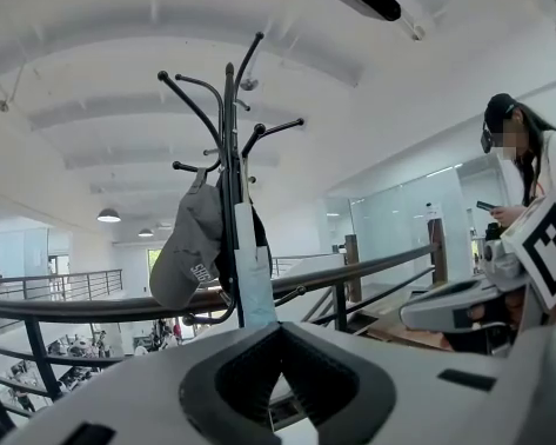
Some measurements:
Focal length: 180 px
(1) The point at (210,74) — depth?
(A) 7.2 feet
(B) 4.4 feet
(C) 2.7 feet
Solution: (A)
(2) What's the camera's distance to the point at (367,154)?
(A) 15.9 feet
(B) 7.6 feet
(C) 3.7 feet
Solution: (B)
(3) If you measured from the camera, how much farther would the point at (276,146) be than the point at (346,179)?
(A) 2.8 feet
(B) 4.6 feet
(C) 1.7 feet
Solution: (B)
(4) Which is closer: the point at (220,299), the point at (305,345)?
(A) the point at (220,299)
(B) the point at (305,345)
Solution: (B)
